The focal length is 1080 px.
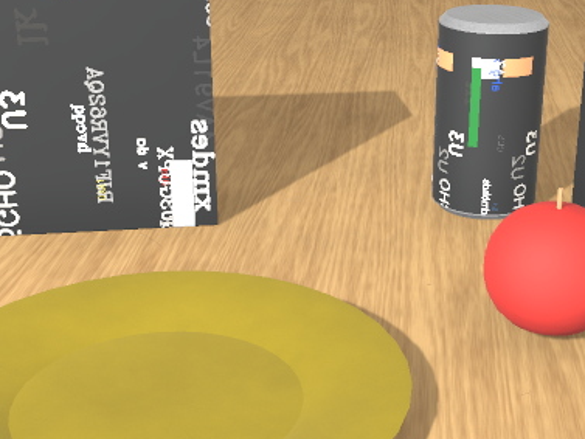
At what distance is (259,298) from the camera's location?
1.774 ft

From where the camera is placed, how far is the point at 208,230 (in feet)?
2.145

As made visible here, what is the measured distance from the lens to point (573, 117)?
86.3 cm

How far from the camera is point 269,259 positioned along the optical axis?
24.14 inches

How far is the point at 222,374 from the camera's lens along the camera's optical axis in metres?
0.489

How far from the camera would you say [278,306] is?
1.750 ft

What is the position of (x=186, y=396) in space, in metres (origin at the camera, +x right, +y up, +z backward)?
(-0.045, -0.077, -0.472)

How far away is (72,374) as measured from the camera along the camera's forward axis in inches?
19.35

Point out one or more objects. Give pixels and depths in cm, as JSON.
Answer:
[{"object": "box", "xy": [11, 100], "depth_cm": 61.9}, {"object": "plate", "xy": [146, 408], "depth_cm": 46.4}]

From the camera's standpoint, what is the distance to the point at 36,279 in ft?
1.945
